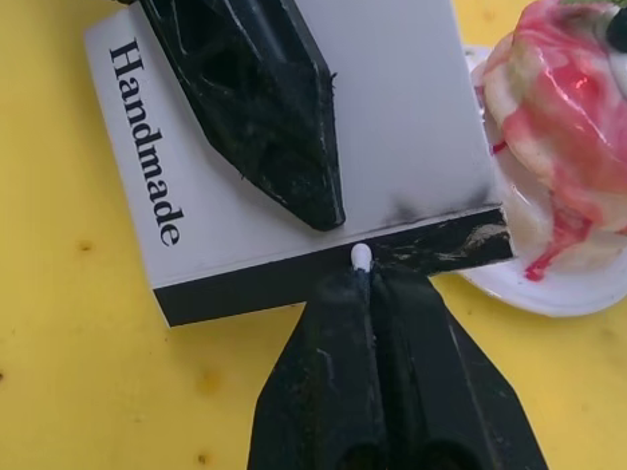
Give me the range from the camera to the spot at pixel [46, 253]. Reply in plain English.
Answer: Around 15cm.
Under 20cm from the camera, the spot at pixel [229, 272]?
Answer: Yes.
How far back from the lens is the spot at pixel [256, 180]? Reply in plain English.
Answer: Its depth is about 11cm.
